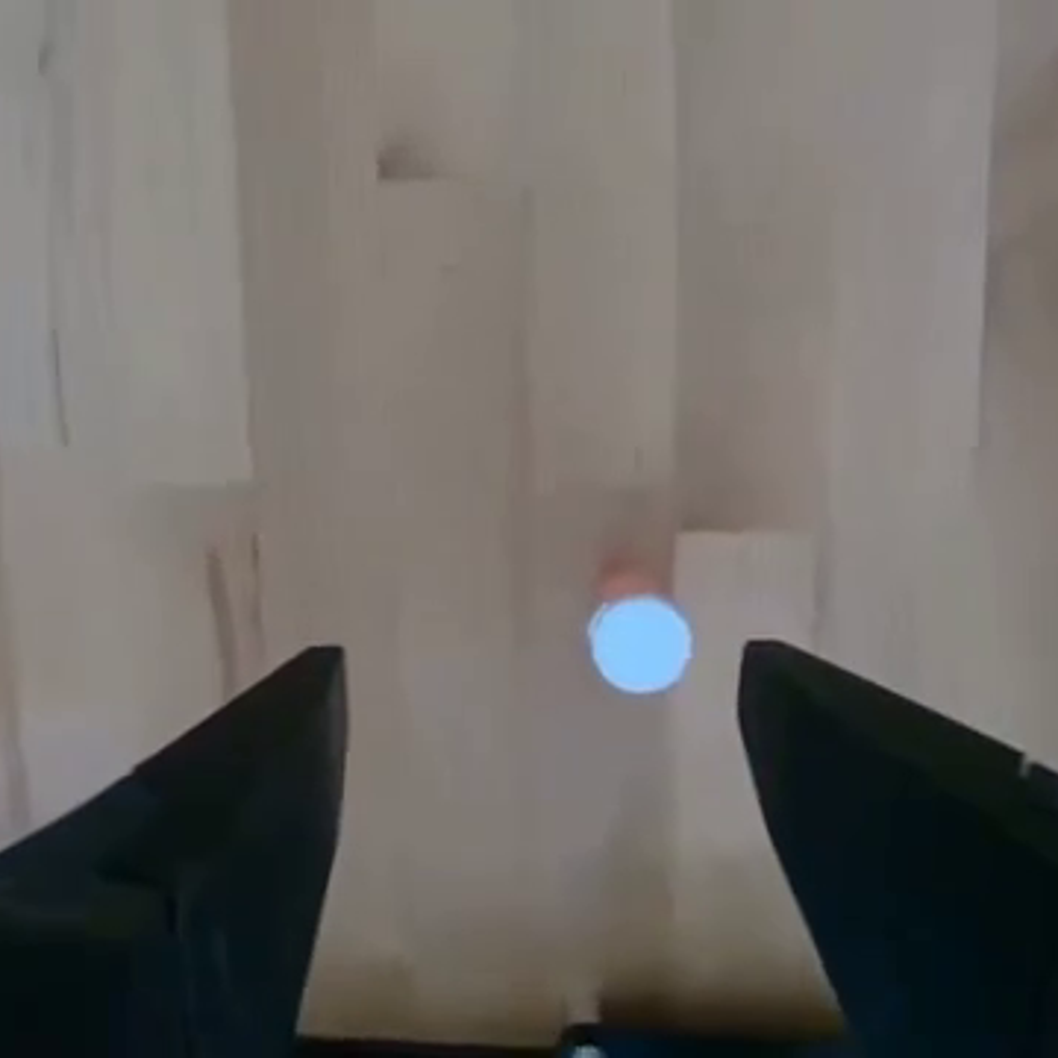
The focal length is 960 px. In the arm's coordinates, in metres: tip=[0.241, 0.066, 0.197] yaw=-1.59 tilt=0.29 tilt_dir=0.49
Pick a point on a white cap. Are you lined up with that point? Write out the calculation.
White cap: pixel (642, 630)
Spot straight below the gripper: (583, 518)
Gap right in the picture ≈ 0.017 m
Gap up in the picture ≈ -0.024 m
Picture right, in the arm's axes = (cos(yaw), sin(yaw)) = (cos(-1.59), sin(-1.59)) = (-0.019, -1.000)
Picture up, in the arm's axes = (-sin(yaw), cos(yaw)) = (1.000, -0.019)
Move = gap right × picture right + gap up × picture up = 0.017 × (-0.019, -1.000) + (-0.024) × (1.000, -0.019) = (-0.024, -0.017) m
Goal = tip + move = (0.241, 0.066) + (-0.024, -0.017) = (0.217, 0.049) m
Distance to move = √((-0.024)² + (-0.017)²) = 0.029 m
Lined up (within 0.02 m)? 0.029 ≥ 0.02, so no
